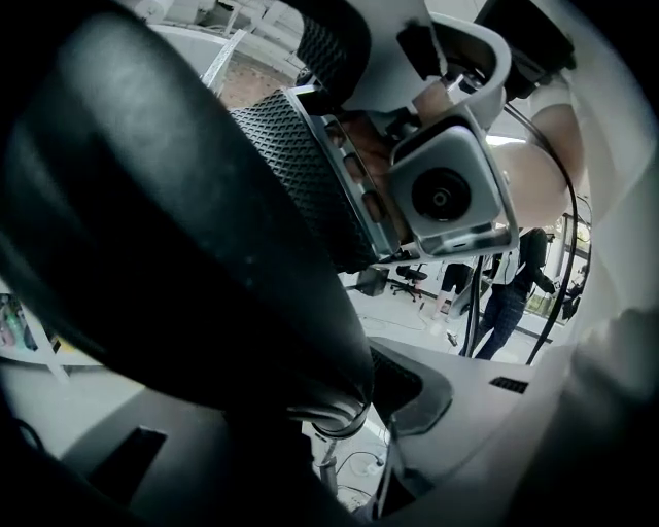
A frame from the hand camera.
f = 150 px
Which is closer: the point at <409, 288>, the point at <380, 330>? point at <380, 330>
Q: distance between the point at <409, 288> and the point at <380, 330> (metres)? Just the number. 1.9
